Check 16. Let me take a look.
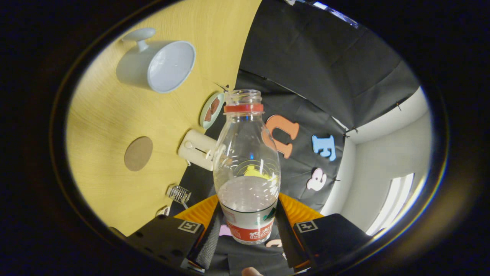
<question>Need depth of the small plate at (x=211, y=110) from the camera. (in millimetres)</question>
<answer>roughly 589 millimetres</answer>
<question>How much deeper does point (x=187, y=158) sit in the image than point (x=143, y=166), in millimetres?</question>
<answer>roughly 197 millimetres</answer>
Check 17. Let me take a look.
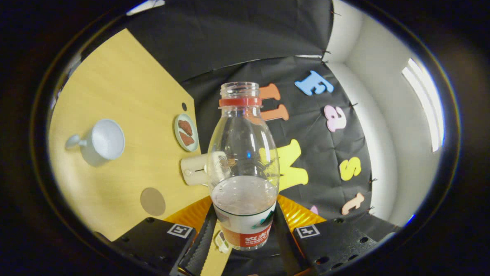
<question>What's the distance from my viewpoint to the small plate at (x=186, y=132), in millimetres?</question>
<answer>roughly 639 millimetres</answer>
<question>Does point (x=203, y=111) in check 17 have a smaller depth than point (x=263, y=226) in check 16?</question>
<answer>no</answer>
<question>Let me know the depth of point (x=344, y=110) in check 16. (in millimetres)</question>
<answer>roughly 1042 millimetres</answer>
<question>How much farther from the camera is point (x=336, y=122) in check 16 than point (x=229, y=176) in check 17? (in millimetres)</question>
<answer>1199 millimetres</answer>
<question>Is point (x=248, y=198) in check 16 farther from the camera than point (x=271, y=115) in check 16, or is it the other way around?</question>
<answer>point (x=271, y=115) in check 16</answer>
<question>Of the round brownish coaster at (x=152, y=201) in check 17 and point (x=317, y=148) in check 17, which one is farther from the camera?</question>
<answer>point (x=317, y=148) in check 17</answer>
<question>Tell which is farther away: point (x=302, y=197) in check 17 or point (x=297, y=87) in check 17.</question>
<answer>point (x=297, y=87) in check 17</answer>
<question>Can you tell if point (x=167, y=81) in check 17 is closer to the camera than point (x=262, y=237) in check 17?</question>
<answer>no</answer>
